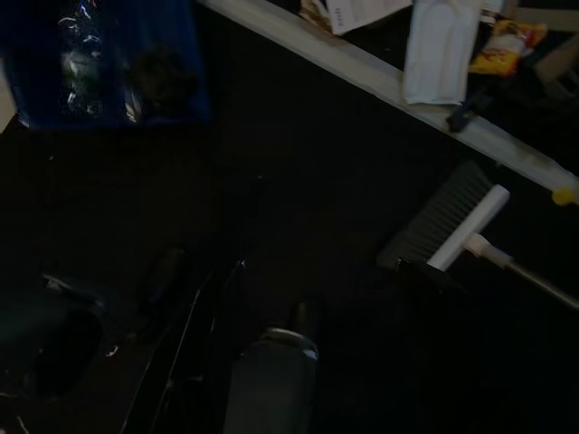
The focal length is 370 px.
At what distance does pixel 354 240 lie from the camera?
0.690m

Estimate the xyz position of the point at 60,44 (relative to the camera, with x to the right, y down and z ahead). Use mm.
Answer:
(-389, -292, 639)

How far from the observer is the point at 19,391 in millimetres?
299

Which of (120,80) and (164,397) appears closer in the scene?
(164,397)

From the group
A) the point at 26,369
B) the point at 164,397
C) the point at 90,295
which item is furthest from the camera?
the point at 90,295

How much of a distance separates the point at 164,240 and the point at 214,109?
26.4 cm

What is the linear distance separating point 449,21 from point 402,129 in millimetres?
201

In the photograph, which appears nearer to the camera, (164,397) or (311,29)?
(164,397)

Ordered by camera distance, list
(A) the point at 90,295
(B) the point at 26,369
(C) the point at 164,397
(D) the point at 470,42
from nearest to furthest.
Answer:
(C) the point at 164,397 → (B) the point at 26,369 → (A) the point at 90,295 → (D) the point at 470,42

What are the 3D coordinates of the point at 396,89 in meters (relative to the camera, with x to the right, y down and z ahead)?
(0.203, -0.232, 0.689)

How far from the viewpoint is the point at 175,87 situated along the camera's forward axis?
2.112 feet

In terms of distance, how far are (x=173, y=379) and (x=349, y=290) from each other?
64.5cm

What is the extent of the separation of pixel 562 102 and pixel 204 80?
62.3cm

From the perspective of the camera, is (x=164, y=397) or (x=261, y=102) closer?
(x=164, y=397)

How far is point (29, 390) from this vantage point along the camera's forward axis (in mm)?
301

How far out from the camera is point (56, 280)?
1.309ft

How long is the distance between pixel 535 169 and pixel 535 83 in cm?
15.3

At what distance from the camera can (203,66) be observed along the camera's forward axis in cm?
67.2

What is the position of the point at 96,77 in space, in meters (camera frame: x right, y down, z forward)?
(-0.331, -0.238, 0.644)

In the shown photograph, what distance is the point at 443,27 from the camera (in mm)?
655

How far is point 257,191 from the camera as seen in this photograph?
0.697 metres

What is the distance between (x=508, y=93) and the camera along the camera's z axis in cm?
65.0

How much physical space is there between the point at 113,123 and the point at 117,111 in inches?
0.96
